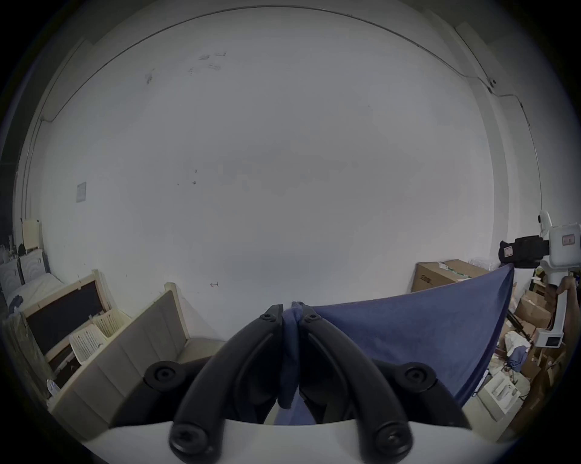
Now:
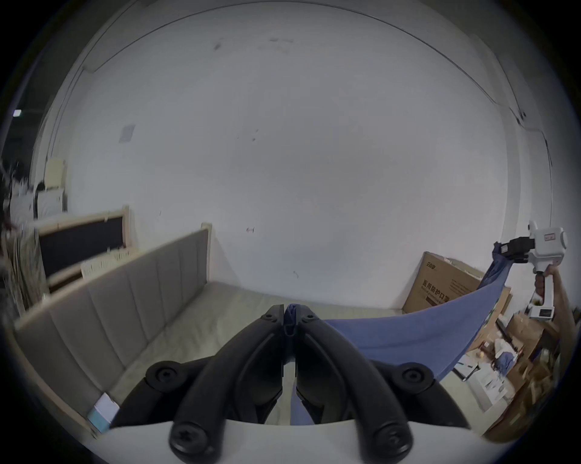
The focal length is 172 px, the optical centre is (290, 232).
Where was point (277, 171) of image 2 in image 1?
[227, 215]
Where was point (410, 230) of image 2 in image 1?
[396, 245]
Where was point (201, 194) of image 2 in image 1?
[157, 252]
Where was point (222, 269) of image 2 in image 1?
[198, 325]
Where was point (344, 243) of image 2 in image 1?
[320, 279]
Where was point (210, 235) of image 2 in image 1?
[177, 295]
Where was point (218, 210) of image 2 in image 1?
[176, 268]
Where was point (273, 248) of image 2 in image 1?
[242, 299]
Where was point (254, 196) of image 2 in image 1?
[208, 247]
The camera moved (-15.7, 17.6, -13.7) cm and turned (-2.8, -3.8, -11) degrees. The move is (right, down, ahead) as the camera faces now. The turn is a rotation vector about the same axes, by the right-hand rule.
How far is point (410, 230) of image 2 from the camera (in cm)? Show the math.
Match in image 1: (396, 245)
Lens distortion: too large to triangulate
Depth ≈ 99.0 cm
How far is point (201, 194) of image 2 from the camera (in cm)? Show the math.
Match in image 1: (157, 252)
Lens distortion: too large to triangulate
Depth ≈ 98.5 cm
